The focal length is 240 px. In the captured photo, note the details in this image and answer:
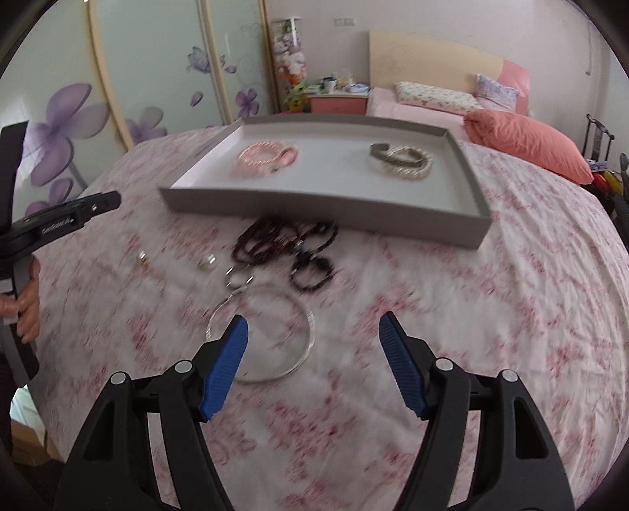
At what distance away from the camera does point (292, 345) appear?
5.51 inches

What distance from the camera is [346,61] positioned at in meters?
1.565

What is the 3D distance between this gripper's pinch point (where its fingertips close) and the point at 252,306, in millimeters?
52

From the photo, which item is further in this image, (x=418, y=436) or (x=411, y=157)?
(x=411, y=157)

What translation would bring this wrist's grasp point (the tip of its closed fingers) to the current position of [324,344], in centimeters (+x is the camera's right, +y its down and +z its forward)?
(0.5, 1.7, 1.0)

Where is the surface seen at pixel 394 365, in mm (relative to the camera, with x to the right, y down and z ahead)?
(34, 46, 90)

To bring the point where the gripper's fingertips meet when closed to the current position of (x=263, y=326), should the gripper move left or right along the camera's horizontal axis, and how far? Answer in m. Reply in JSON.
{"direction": "left", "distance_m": 0.034}

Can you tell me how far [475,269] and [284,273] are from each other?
151 millimetres

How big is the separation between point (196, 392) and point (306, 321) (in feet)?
0.302

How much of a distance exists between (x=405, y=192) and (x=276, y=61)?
2.087 metres

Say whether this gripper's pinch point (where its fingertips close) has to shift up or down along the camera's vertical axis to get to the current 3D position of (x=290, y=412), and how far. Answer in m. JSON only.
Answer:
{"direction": "down", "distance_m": 0.050}

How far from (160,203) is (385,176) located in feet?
0.903

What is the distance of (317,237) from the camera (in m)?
0.195

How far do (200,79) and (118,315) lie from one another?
1.489m

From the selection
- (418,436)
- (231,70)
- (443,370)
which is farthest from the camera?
(231,70)

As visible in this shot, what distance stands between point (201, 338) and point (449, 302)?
171mm

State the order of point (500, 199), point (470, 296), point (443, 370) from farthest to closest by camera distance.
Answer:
point (500, 199) → point (470, 296) → point (443, 370)

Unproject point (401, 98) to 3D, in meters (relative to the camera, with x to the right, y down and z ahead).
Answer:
(0.599, -1.080, 1.337)

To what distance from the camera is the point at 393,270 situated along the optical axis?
16.9 cm

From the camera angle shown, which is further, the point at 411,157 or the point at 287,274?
the point at 411,157

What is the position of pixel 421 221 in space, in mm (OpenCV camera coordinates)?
(80, -25, 167)

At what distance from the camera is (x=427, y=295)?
0.154 meters

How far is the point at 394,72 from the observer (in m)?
1.481

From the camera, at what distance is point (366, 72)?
5.244 ft

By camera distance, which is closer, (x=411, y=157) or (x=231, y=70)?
(x=411, y=157)

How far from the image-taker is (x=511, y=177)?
250mm

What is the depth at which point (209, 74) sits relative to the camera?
1.088 meters
